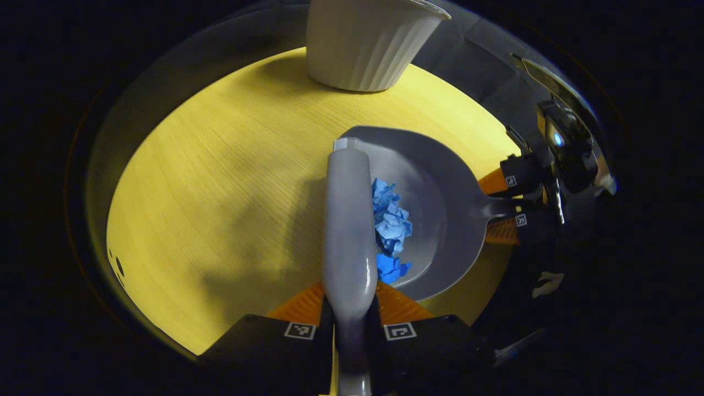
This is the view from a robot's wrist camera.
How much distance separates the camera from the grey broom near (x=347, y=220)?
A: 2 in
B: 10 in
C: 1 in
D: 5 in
D
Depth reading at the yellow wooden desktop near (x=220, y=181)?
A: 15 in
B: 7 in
B
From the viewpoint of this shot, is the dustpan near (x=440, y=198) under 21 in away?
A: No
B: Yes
B
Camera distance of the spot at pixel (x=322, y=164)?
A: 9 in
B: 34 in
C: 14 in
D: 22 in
A
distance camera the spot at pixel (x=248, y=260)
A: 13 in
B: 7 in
B
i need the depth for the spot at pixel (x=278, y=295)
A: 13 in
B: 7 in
B
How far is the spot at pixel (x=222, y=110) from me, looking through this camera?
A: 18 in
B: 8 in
B
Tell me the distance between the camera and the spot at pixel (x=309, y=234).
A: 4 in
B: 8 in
B
